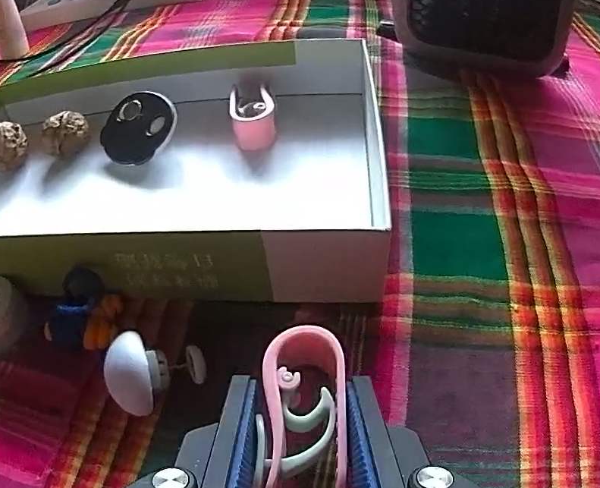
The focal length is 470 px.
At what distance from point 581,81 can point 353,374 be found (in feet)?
0.92

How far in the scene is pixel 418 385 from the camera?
0.14 metres

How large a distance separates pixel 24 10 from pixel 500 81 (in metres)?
0.55

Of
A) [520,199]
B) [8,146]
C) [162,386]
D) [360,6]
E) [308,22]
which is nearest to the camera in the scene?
[162,386]

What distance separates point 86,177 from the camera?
0.22 meters

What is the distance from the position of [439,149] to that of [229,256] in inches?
5.10

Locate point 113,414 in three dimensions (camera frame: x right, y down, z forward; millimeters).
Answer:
(-61, 55, 137)

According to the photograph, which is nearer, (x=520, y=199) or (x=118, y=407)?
(x=118, y=407)

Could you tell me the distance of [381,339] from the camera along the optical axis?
150mm

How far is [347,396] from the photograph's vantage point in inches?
4.35

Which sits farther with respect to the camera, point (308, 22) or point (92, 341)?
point (308, 22)

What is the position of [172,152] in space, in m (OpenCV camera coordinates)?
(-0.065, -0.047, 0.230)

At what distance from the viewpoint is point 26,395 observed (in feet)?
0.47

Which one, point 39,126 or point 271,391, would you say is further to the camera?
point 39,126

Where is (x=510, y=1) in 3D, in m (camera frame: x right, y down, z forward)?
(0.124, -0.146, 0.231)

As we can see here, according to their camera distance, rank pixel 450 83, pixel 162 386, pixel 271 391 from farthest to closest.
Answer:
pixel 450 83 → pixel 162 386 → pixel 271 391

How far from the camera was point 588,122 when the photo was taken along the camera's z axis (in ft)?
0.78

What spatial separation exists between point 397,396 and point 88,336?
10.3 cm

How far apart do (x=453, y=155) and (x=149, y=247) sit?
0.15 metres

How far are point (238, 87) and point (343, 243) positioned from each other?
0.14m

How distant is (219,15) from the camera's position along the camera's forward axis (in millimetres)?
384

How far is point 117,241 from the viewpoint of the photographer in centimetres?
14.1

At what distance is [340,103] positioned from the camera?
9.75 inches
